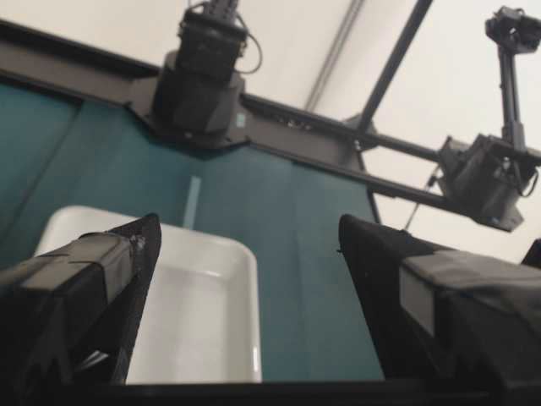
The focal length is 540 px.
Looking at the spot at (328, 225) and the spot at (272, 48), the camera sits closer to the spot at (328, 225).
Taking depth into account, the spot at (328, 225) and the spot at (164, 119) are 10.9 inches apart.
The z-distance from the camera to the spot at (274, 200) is 28.9 inches.
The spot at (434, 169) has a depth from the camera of 41.9 inches.
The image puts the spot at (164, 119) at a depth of 30.3 inches.
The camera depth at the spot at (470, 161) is 34.8 inches.
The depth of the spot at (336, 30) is 52.2 inches.
